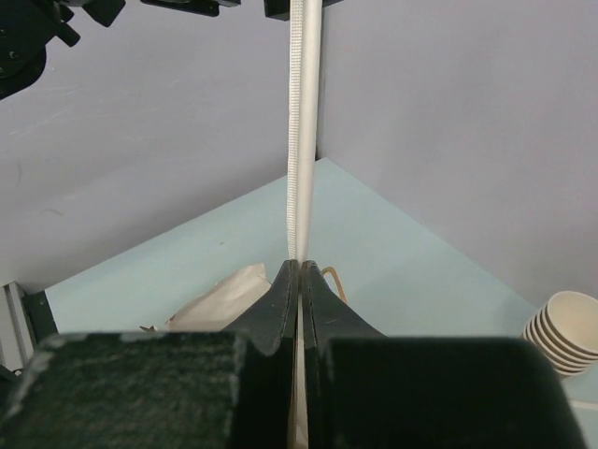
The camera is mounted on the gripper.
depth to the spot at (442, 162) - 68.6 centimetres
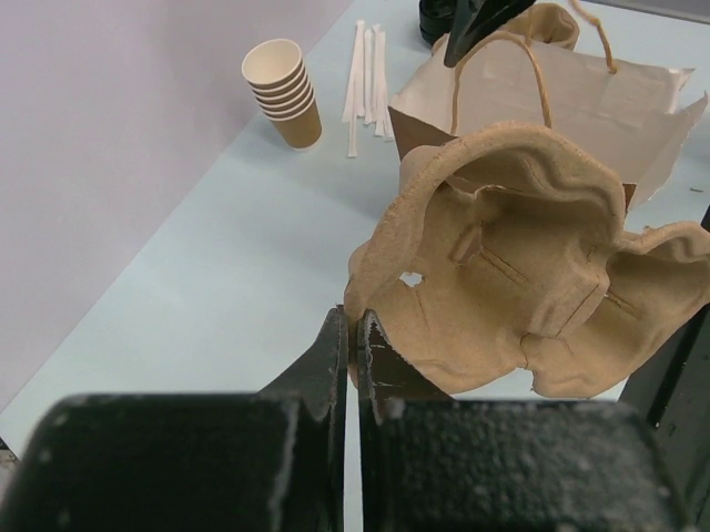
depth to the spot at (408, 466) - 3.3 centimetres
